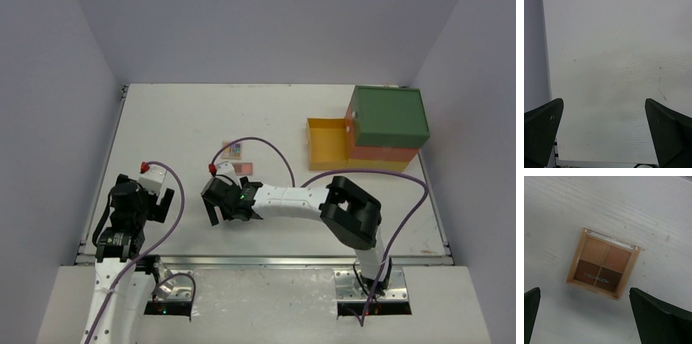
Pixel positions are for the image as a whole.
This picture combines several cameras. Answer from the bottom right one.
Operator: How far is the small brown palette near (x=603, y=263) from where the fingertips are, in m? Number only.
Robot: 0.044
